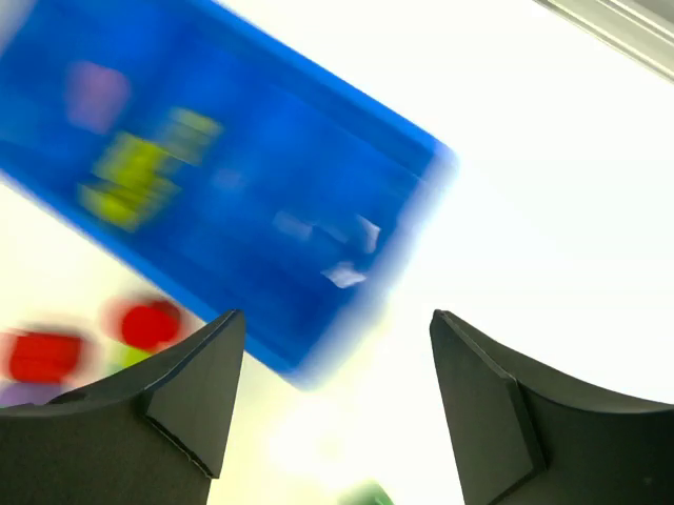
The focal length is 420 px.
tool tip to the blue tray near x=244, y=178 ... 258 mm
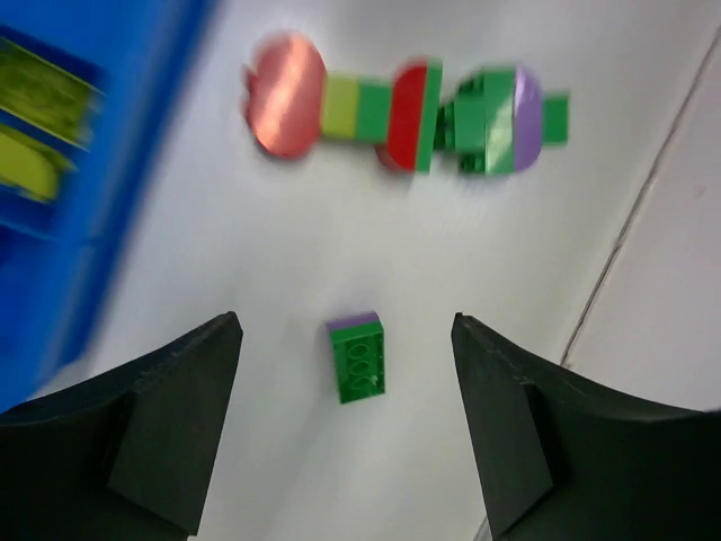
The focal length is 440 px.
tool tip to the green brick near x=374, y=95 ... 155 mm
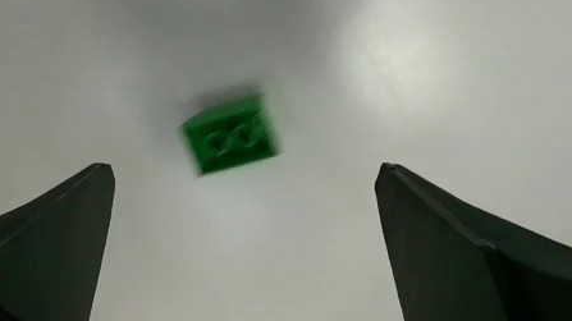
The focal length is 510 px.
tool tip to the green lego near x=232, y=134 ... 124 mm
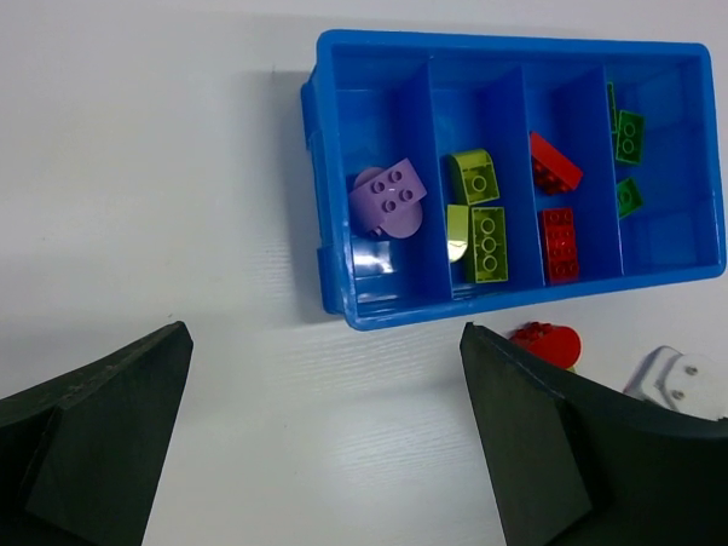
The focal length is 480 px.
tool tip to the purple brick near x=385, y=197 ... 213 mm
